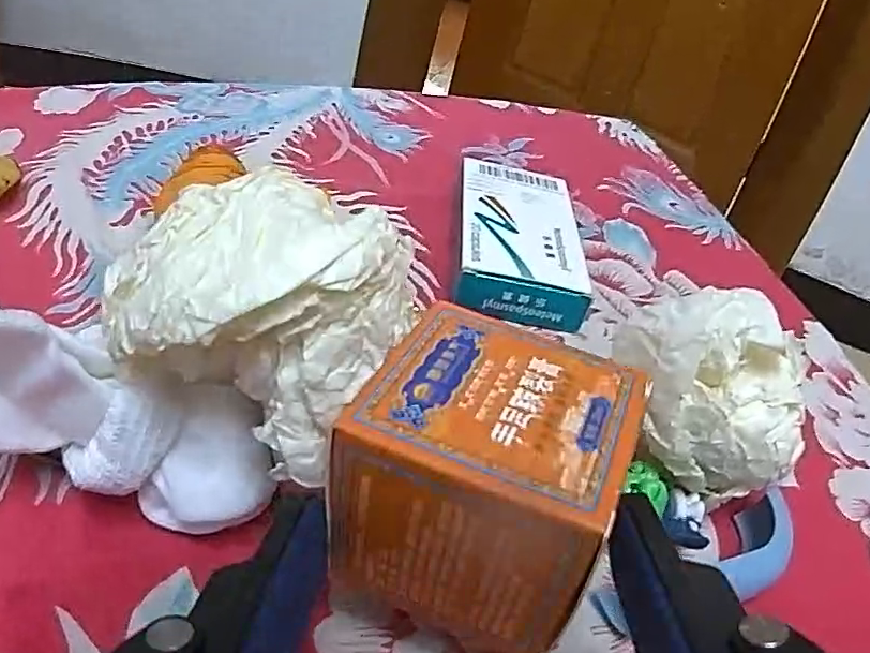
- camera fixed. does the crumpled paper wad move left or right to get centred horizontally?
- right
- Which is it in the photo: is the orange box near (x=483, y=476) up or down from the crumpled paper wad?
- down
- Relative to the crumpled paper wad, tell me if the orange box near (x=483, y=476) is right or left in the image.
- right
- Is the width of the orange box near (x=483, y=476) smaller than 10 cm? (yes/no)
- yes
